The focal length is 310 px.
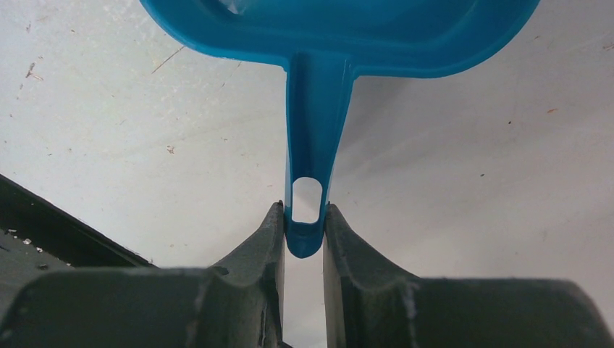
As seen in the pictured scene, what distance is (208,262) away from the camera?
19.2 cm

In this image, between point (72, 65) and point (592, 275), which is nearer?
point (72, 65)

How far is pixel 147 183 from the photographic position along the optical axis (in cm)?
15.6

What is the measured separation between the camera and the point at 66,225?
17.1 cm

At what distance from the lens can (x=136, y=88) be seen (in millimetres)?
129

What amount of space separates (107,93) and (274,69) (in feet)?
0.23

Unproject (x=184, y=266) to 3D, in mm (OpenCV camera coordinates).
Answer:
(-78, 57, 193)

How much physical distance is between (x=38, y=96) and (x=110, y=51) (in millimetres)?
38

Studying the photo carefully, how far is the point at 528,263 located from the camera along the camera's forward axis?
0.729ft

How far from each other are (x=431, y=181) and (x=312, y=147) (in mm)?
89

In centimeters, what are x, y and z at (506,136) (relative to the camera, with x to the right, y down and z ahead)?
(10.1, -1.9, 15.9)

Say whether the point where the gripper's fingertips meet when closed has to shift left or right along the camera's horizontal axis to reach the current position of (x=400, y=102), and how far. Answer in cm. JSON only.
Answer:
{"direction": "right", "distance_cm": 4.3}

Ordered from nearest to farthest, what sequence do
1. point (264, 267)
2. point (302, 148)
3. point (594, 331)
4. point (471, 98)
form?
point (594, 331)
point (264, 267)
point (302, 148)
point (471, 98)

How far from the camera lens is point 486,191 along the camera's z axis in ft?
0.59

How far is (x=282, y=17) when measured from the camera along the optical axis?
10.8cm

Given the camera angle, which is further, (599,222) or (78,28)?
(599,222)

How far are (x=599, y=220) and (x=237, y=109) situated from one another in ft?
0.78

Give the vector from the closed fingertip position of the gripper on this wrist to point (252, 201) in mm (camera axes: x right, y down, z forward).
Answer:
(-29, -2, 19)

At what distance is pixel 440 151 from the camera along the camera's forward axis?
161 mm

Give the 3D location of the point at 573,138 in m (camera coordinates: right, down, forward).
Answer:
(0.140, -0.019, 0.163)

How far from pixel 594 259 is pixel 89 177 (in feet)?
1.09

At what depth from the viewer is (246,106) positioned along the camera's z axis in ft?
0.45

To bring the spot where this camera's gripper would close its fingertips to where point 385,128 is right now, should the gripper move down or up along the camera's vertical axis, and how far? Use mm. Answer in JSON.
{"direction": "up", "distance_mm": 39}

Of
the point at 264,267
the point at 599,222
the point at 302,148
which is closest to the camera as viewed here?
the point at 264,267

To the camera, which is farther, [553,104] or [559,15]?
[553,104]

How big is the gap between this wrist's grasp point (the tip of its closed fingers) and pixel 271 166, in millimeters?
28

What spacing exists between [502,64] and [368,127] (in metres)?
0.06
